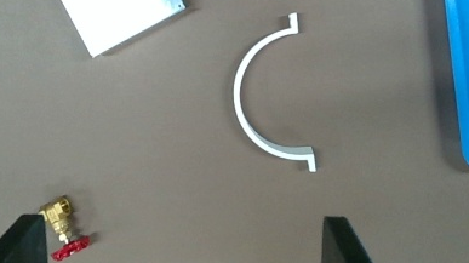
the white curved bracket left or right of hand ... right
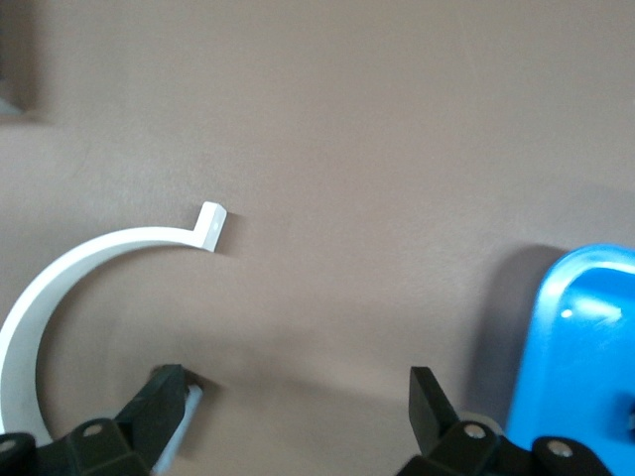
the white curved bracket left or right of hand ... left
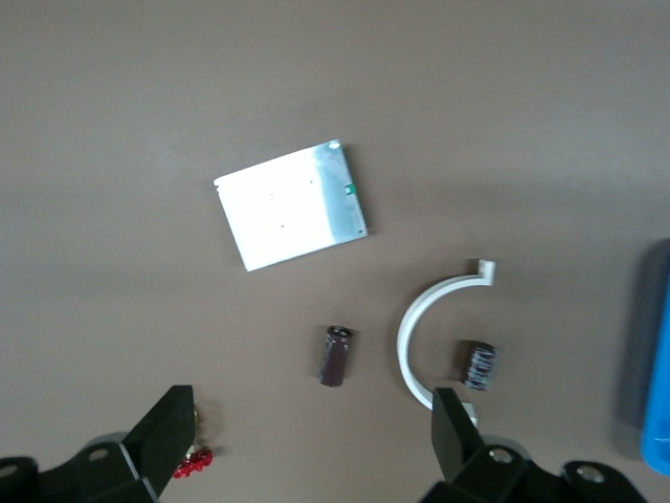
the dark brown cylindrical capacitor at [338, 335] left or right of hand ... right
